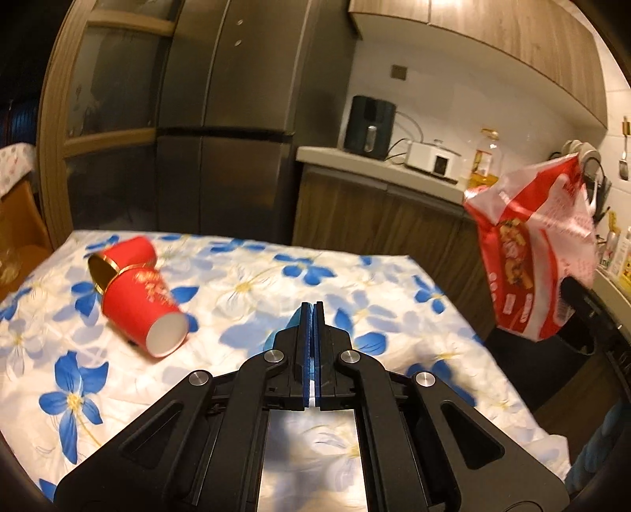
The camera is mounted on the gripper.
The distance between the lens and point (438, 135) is 106.8 centimetres.
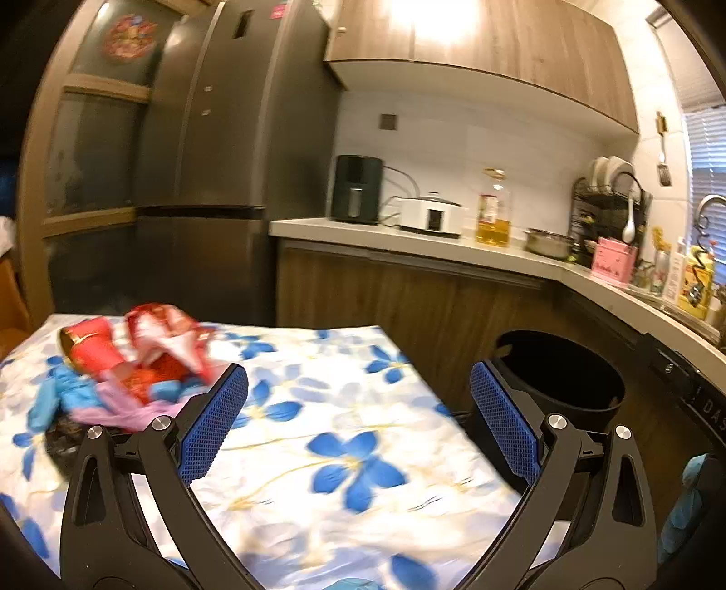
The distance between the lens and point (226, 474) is 17.9 centimetres.
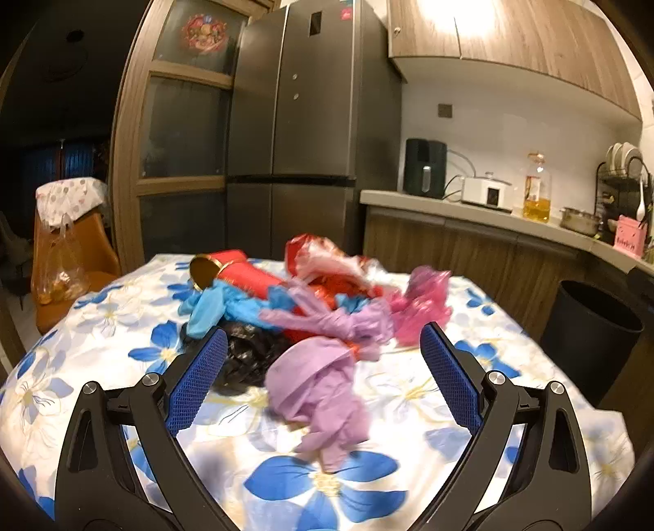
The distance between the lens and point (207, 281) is 35.1 centimetres.
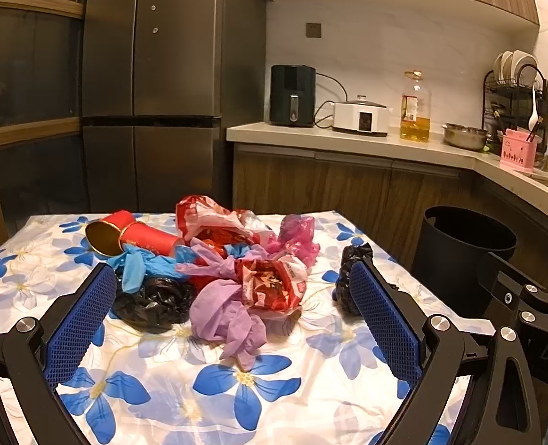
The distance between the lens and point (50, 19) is 73.2 centimetres.
